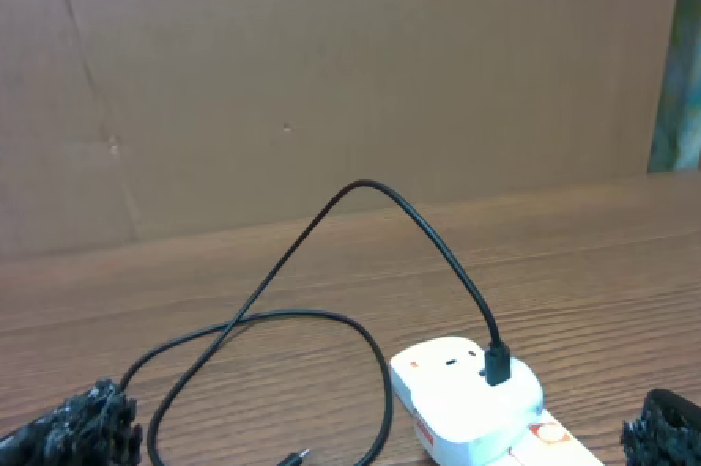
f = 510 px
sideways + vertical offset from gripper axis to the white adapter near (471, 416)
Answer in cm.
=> Right by 4.0cm; down by 12.9cm.
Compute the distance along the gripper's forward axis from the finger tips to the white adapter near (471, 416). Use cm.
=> 12.9cm.
